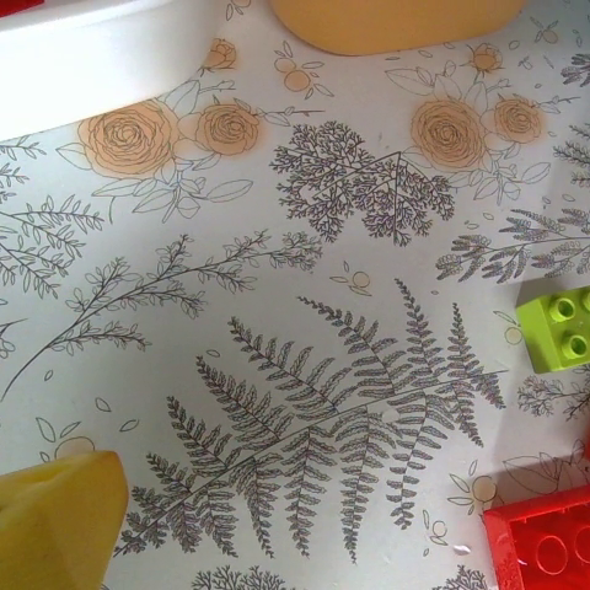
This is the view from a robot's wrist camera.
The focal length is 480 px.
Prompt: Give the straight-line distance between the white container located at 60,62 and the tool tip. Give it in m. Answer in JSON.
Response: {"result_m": 0.161}

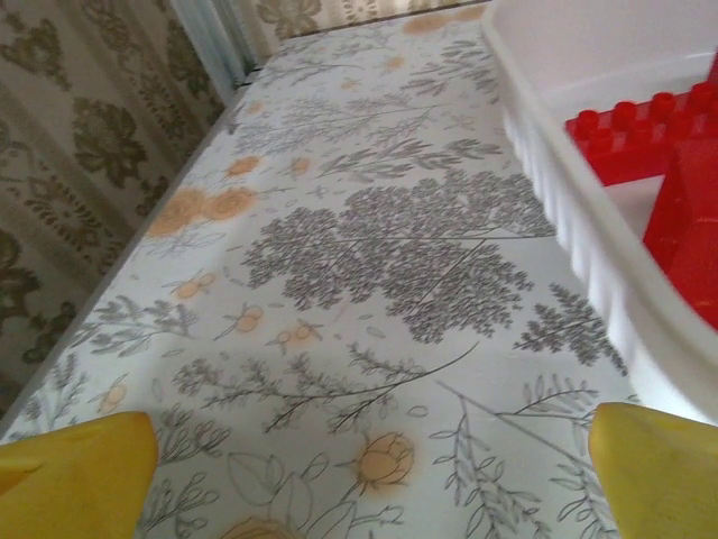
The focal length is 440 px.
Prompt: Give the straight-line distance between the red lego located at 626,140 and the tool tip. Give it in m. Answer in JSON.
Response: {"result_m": 0.174}

